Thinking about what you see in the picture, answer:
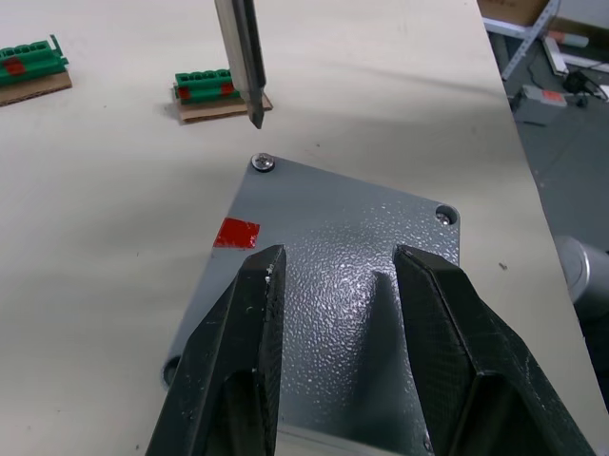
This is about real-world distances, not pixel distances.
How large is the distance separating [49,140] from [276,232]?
13.0 cm

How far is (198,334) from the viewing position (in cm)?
6.6

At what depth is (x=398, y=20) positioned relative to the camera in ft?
0.89

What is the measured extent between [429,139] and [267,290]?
0.17 m

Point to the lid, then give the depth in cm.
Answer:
(334, 223), 11.8 cm

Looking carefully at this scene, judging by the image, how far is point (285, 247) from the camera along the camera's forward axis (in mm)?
111

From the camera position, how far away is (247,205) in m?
0.12

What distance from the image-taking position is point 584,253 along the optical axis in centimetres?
28.7

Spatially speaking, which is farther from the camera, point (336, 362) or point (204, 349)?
point (336, 362)

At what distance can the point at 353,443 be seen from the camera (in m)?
0.09

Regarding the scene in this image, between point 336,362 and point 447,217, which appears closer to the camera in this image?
point 336,362

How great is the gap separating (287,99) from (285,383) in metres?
0.16

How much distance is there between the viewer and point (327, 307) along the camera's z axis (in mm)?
100

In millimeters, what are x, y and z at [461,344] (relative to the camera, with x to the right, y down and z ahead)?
(26, 19, 61)

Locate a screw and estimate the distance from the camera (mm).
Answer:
[264,163], 133 mm

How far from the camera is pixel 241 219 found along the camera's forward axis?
4.72 inches

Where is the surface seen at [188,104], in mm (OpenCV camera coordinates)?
(-60, -63, 191)

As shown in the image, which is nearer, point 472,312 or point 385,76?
point 472,312

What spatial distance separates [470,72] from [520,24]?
1.27 metres
